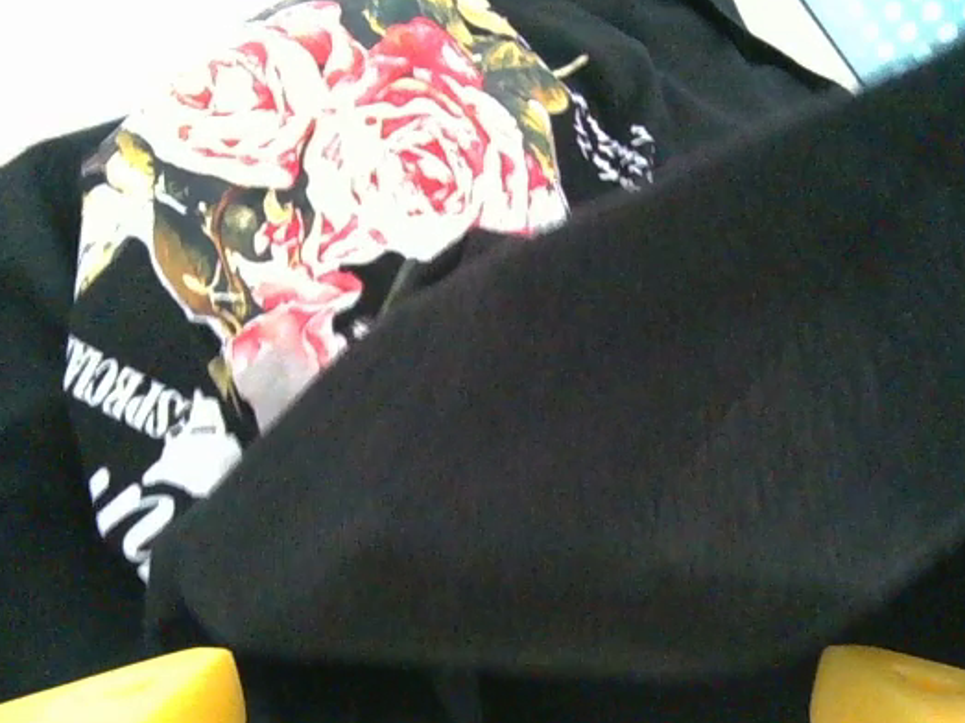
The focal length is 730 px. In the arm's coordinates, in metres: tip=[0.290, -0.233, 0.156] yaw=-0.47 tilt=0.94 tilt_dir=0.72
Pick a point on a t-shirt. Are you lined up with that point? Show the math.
T-shirt: at (528, 456)
Going straight down, the gripper lands at: (527, 687)
Error right in the image ≈ -0.009 m
Error up in the image ≈ 0.025 m
Image right, in the arm's axes = (cos(yaw), sin(yaw)) = (cos(-0.47), sin(-0.47)) = (0.892, -0.453)
Image up, in the arm's axes = (-sin(yaw), cos(yaw)) = (0.453, 0.892)
Move = error right × image right + error up × image up = -0.009 × (0.892, -0.453) + 0.025 × (0.453, 0.892) = (0.003, 0.026) m
Target = tip + move = (0.290, -0.233) + (0.003, 0.026) = (0.293, -0.207) m
Distance to move = √(0.003² + 0.026²) = 0.026 m
Lined up (within 0.02 m)? 0.026 ≥ 0.02, so no
